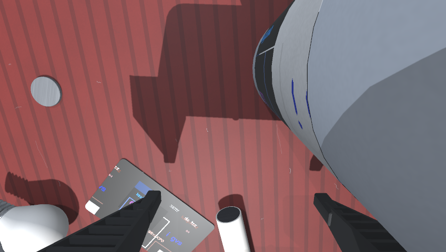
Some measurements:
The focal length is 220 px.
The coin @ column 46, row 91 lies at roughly 146 mm from the camera.
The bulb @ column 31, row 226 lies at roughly 141 mm from the camera.
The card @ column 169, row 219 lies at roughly 168 mm from the camera.
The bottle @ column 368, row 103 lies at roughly 21 mm from the camera.
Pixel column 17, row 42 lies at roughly 141 mm from the camera.
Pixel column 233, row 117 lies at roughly 147 mm from the camera.
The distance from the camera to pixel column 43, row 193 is 168 mm.
